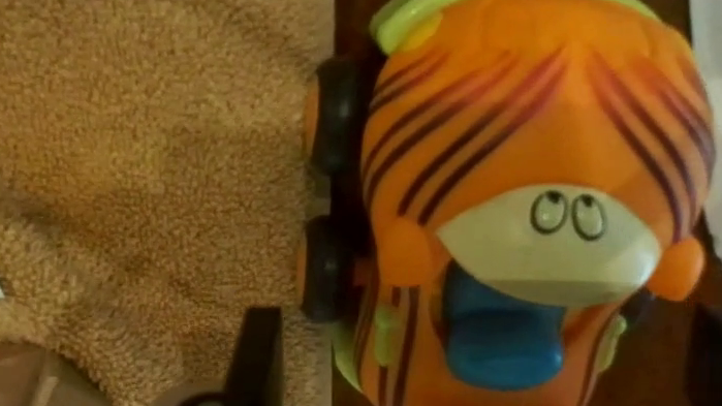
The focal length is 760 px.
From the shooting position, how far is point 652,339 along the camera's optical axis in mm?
246

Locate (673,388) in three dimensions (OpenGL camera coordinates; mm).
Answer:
(106, -63, -256)

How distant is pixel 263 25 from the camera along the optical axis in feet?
0.615

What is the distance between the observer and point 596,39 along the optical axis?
0.150 m

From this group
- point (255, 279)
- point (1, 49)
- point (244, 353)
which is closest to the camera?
point (244, 353)

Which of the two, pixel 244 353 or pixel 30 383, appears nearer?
pixel 244 353

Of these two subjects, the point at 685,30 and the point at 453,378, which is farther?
the point at 685,30

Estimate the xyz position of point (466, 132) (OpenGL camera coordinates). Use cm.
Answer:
(2.0, 1.3, -14.7)

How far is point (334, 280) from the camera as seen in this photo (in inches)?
7.59

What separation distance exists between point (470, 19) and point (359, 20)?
44 millimetres

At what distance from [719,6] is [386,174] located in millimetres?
104

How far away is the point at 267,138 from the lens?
0.657 ft

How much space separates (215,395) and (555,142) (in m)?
0.078

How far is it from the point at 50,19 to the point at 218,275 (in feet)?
0.263

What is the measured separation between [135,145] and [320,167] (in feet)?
0.165

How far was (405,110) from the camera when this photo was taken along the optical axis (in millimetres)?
154

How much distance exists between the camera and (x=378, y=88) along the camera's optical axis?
0.163 metres

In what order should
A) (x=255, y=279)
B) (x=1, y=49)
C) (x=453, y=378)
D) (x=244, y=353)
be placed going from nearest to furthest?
(x=244, y=353), (x=453, y=378), (x=1, y=49), (x=255, y=279)

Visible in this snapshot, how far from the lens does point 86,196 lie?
0.201 metres

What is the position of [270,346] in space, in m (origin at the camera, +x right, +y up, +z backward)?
(-0.016, -0.026, -0.135)

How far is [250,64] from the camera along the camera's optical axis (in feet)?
0.627

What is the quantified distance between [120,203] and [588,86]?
0.124 metres
